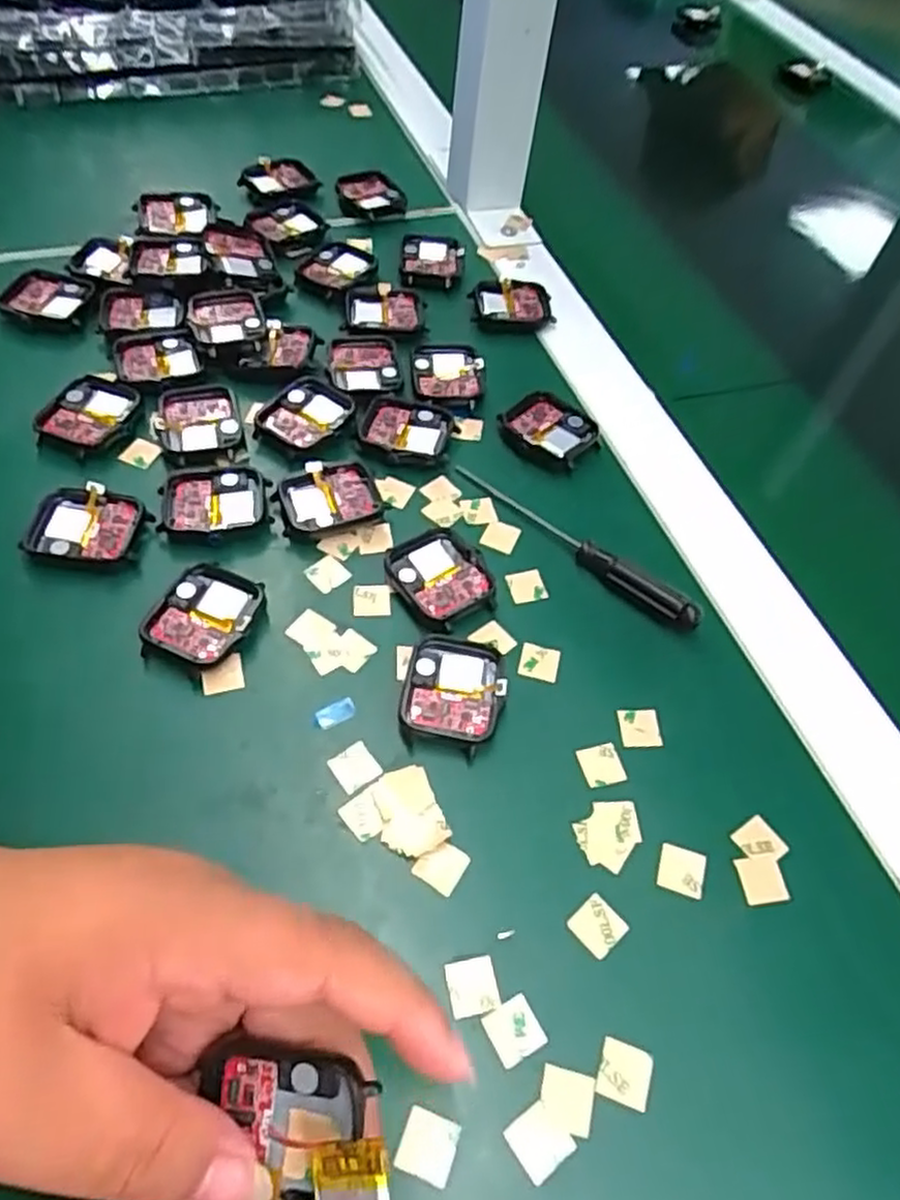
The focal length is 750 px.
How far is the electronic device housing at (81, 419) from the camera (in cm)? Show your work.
Edges: (36, 415), (138, 415)
Physical size parallel to the image plane: about 4.9 cm
Size in pixels = 138 - 36 = 102 px
Distance = focal length * physical size / size in pixels = 750 * 4.9 / 102 = 36.0 cm
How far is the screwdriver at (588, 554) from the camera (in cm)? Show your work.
Edges: (454, 470), (700, 613)
Physical size parallel to the image plane: about 12.9 cm
Size in pixels = sqrt((700 - 454)^2 + (613 - 470)^2) = 285 px
Distance = focal length * physical size / size in pixels = 750 * 12.9 / 285 = 33.9 cm
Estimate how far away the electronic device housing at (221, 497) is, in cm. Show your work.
Edges: (162, 507), (268, 498)
Physical size parallel to the image plane: about 4.7 cm
Size in pixels = sqrt((268 - 162)^2 + (507 - 498)^2) = 106 px
Distance = focal length * physical size / size in pixels = 750 * 4.7 / 106 = 33.3 cm
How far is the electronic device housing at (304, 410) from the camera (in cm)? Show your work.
Edges: (274, 443), (339, 390)
Physical size parallel to the image plane: about 4.1 cm
Size in pixels = sqrt((339 - 274)^2 + (443 - 390)^2) = 84 px
Distance = focal length * physical size / size in pixels = 750 * 4.1 / 84 = 36.6 cm
